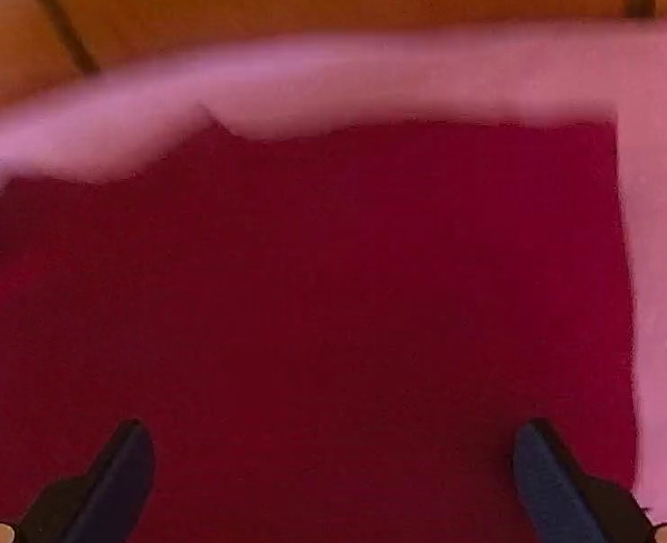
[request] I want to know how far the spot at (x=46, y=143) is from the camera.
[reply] Close to 325mm.
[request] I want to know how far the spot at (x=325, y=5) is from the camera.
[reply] Close to 319mm.
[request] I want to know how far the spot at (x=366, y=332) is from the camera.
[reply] Close to 170mm.
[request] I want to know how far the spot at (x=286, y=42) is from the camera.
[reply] Close to 330mm.
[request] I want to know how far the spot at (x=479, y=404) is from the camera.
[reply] Close to 148mm.
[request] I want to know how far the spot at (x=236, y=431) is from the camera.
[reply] Close to 163mm.
